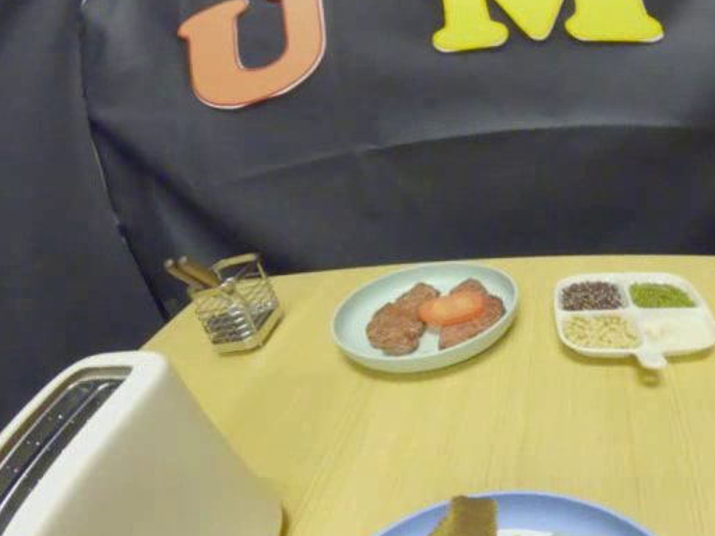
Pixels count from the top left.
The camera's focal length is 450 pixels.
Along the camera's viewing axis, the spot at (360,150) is 0.74 m out.
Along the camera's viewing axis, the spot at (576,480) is 0.24 m out.
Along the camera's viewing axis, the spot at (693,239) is 0.59 m out.
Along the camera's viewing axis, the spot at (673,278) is 0.43 m out.
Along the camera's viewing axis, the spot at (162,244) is 0.94 m out.
